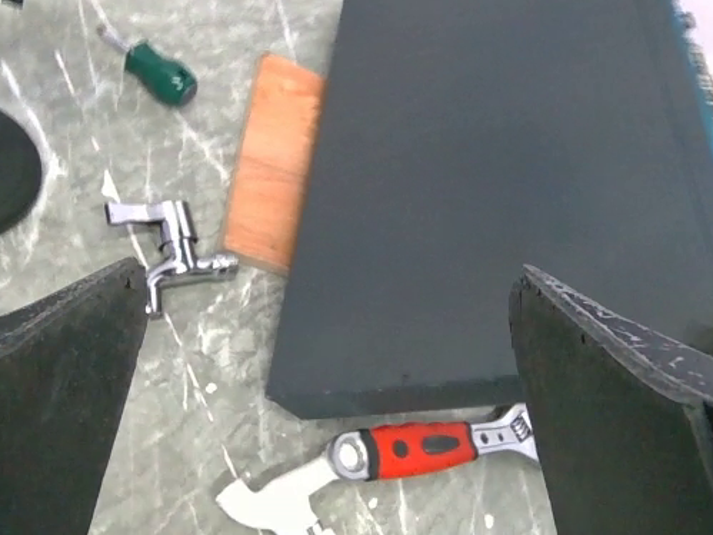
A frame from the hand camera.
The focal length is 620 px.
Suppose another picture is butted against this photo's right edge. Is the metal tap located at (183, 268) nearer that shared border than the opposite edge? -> no
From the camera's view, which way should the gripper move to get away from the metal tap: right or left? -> right
